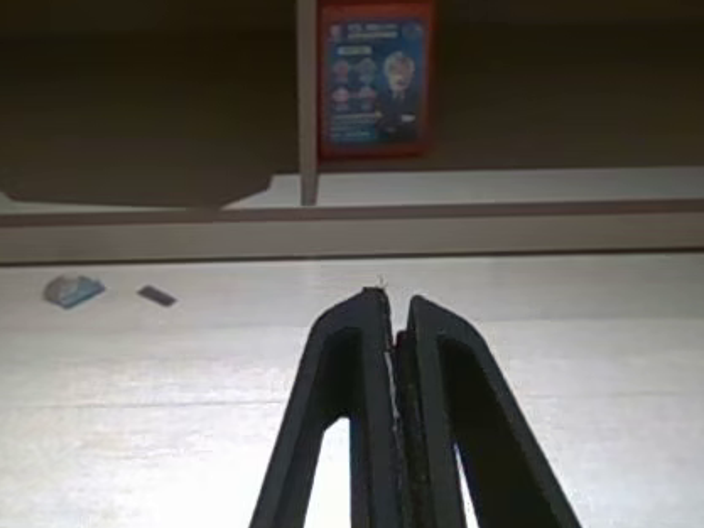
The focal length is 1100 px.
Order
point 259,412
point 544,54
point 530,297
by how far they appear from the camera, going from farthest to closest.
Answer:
point 544,54
point 530,297
point 259,412

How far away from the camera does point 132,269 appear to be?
4.261 ft

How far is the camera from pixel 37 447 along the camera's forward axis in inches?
41.44

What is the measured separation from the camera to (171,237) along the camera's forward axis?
4.219 ft

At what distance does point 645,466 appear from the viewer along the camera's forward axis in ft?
3.433

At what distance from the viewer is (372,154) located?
4.470ft

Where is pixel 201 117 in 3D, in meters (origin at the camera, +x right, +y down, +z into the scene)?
(-0.195, -0.188, 1.440)

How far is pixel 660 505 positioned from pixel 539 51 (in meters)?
0.801

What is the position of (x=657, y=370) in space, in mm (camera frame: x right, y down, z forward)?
(320, 112, 1162)

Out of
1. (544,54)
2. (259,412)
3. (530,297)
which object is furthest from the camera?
(544,54)

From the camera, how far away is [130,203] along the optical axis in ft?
4.199

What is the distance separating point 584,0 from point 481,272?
57.8 cm

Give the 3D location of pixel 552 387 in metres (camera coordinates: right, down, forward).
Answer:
(0.206, 0.128, 1.137)

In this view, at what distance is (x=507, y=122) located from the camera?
4.746ft

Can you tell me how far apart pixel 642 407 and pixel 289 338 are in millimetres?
371

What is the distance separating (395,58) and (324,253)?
0.239 meters

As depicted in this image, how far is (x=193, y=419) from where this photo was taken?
3.573 feet

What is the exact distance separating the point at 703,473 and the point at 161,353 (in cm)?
56.3

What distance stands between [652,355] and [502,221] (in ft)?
0.785

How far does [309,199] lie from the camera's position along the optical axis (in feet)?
4.200

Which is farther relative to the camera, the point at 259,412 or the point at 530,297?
the point at 530,297

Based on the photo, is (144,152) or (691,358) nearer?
(691,358)
